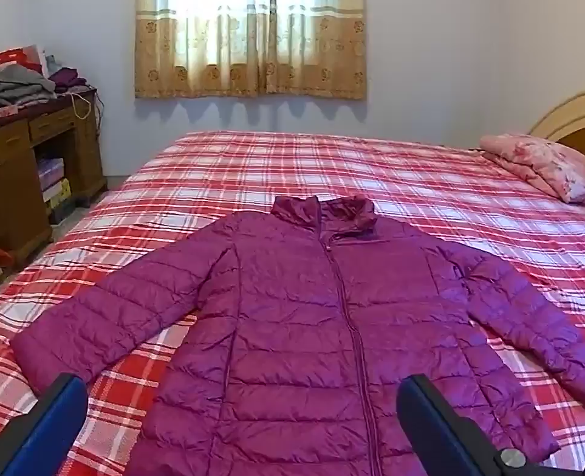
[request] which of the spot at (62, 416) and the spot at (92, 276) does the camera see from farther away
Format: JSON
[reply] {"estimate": "spot at (92, 276)"}
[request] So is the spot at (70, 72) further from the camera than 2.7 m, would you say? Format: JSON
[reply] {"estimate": false}
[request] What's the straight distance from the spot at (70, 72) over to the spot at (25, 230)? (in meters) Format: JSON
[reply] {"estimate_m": 1.16}
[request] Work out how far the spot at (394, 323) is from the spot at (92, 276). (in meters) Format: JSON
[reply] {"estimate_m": 0.46}
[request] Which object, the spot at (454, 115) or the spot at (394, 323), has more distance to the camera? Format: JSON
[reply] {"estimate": "spot at (454, 115)"}
